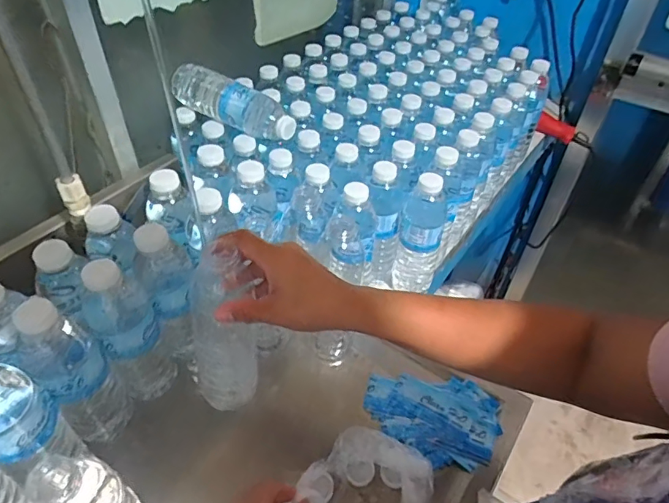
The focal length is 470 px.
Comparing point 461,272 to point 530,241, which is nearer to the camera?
point 530,241

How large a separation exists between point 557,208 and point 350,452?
1.209 metres

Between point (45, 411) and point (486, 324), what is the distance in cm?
39.8

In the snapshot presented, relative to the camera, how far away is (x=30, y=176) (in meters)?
0.650

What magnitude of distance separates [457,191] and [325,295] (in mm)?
392

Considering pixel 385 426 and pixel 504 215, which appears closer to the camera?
pixel 385 426

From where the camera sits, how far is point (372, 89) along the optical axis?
0.784 metres

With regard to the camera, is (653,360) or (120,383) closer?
(653,360)

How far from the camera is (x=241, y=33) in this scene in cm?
82.4

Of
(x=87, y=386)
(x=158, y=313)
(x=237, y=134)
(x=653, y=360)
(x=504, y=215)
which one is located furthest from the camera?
(x=504, y=215)

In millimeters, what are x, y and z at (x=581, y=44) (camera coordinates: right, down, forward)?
(567, -474, 1089)

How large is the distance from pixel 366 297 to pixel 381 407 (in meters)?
0.209

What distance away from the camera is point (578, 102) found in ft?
3.602

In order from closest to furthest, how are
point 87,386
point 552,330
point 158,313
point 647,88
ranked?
point 552,330 → point 87,386 → point 158,313 → point 647,88

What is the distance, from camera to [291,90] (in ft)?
2.623

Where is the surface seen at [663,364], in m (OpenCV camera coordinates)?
(0.221, 0.075, 0.318)

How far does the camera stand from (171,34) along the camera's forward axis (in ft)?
2.696

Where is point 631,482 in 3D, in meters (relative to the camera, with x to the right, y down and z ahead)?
(0.159, 0.123, 0.253)

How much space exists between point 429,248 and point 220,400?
336 mm

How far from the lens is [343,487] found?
0.507 meters

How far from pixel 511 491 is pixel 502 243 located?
0.721m

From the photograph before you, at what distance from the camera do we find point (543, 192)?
136.7 centimetres

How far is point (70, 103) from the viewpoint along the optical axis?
667 mm
